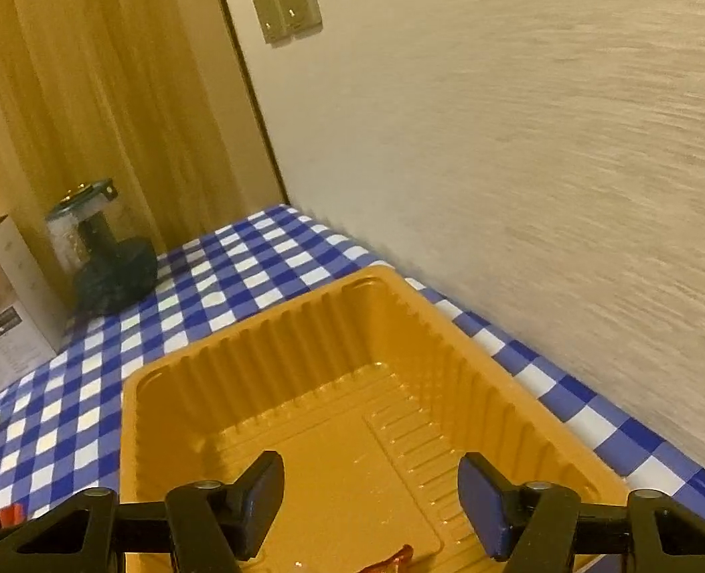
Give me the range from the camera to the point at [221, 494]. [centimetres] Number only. 9.3
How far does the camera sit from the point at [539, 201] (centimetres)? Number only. 27.6
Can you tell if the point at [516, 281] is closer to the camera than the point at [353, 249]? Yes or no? Yes
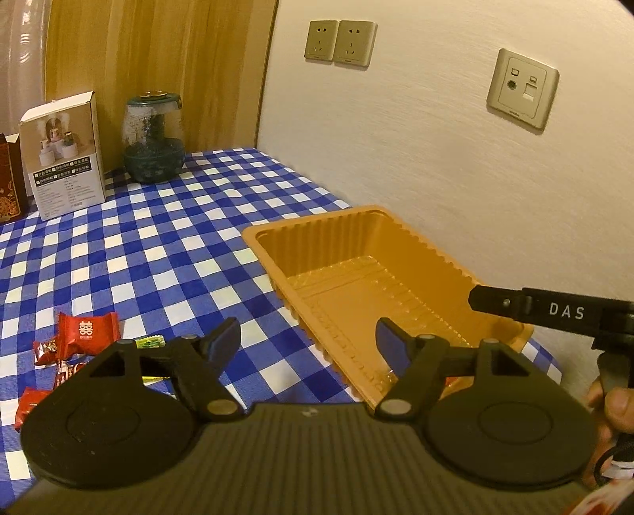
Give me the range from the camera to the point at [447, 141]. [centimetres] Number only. 35.8
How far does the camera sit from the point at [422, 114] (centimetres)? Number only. 37.4
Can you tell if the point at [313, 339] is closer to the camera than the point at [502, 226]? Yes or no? Yes
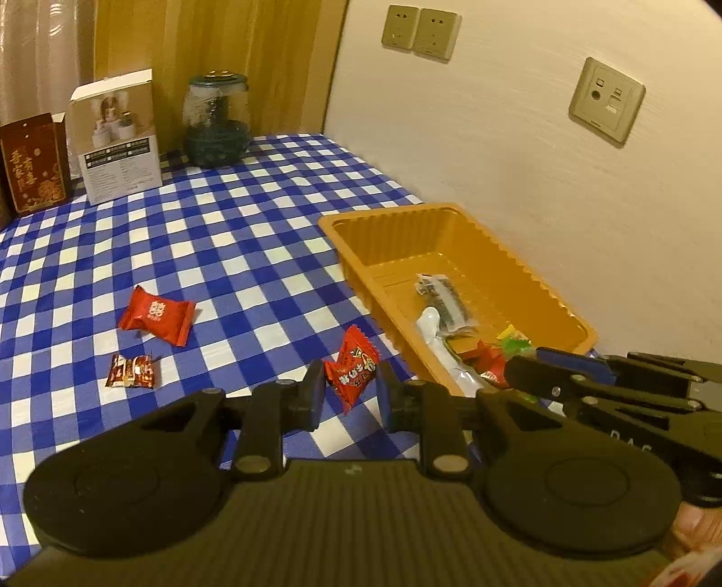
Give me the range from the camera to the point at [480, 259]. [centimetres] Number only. 40.9
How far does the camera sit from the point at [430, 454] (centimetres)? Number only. 6.3
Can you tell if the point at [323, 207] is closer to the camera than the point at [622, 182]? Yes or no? No
